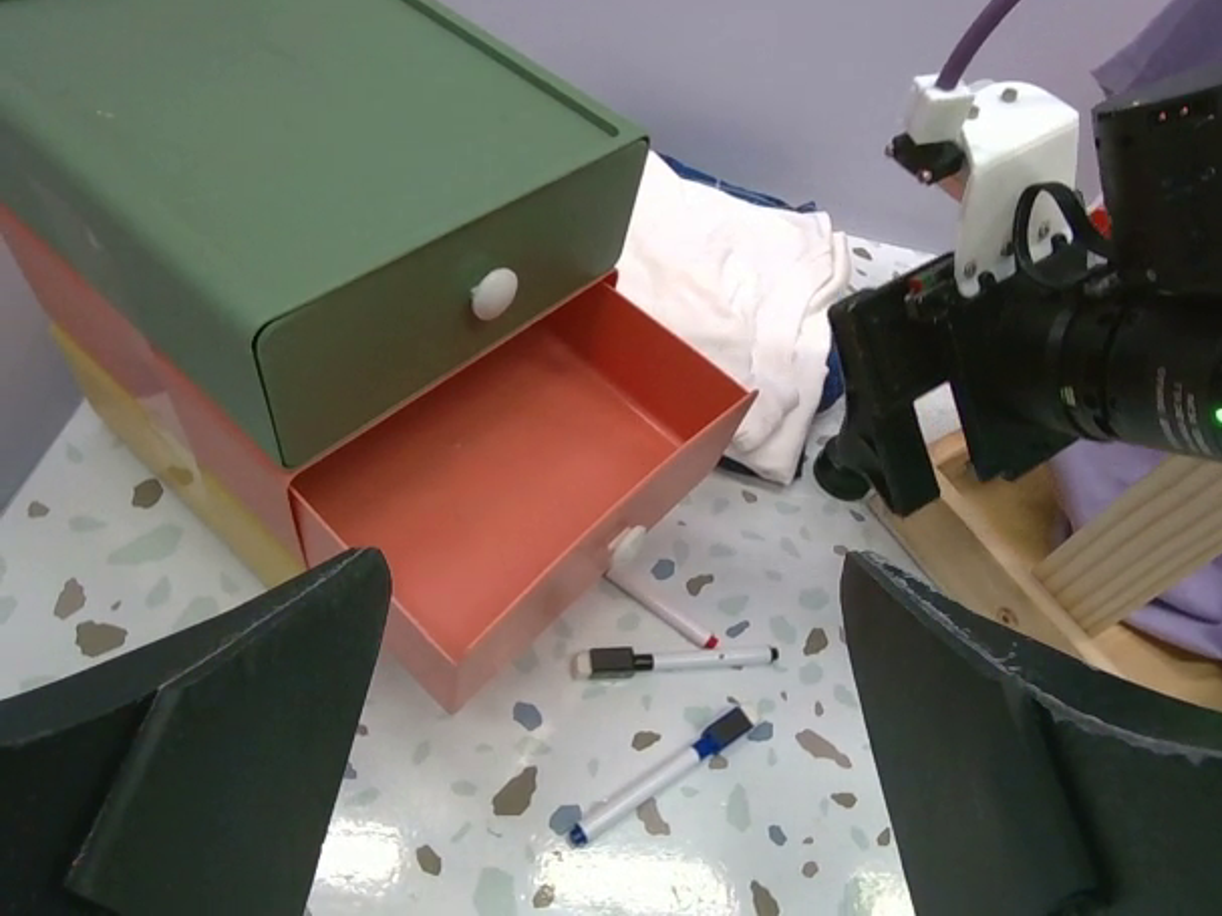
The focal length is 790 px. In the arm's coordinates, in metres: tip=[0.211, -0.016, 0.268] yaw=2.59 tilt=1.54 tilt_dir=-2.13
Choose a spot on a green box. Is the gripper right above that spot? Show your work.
Green box: at (270, 149)
Going straight down, the gripper lands at: (516, 869)
Gap right in the picture ≈ -0.119 m
Gap up in the picture ≈ 0.173 m
Picture right, in the arm's axes = (cos(yaw), sin(yaw)) = (cos(2.59), sin(2.59)) = (-0.852, 0.524)
Picture up, in the arm's axes = (-sin(yaw), cos(yaw)) = (-0.524, -0.852)
Move = gap right * picture right + gap up * picture up = -0.119 * (-0.852, 0.524) + 0.173 * (-0.524, -0.852) = (0.011, -0.210) m
Goal = tip + move = (0.211, -0.016) + (0.011, -0.210) = (0.222, -0.226) m
Length of the move = sqrt(0.011^2 + (-0.210)^2) = 0.210 m
Lined up (within 0.02 m)? 0.210 >= 0.02, so no
